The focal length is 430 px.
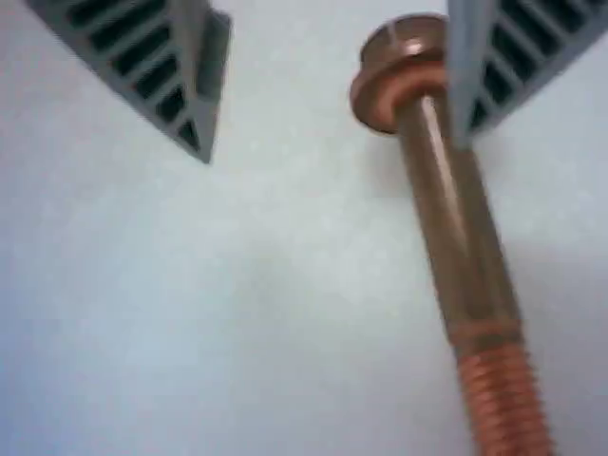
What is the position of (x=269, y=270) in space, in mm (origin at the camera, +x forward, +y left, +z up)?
(179, 14, -18)

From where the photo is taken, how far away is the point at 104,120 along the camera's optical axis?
0.507ft

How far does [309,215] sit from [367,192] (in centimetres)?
2.4

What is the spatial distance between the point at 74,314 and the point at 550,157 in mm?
204

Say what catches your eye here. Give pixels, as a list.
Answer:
- copper bolt (446, 229)

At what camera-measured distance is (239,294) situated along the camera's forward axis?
0.18 meters

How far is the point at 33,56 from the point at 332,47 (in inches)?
4.00

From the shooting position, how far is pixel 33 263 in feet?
0.58

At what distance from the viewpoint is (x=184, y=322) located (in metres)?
0.19

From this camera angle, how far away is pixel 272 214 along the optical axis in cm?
17.0

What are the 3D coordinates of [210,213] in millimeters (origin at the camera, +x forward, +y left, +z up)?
(169, 37, 6)

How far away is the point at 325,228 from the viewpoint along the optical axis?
17.3 cm

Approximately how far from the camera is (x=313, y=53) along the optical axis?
148 millimetres

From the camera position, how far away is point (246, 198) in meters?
0.17

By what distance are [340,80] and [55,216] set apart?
0.395 ft
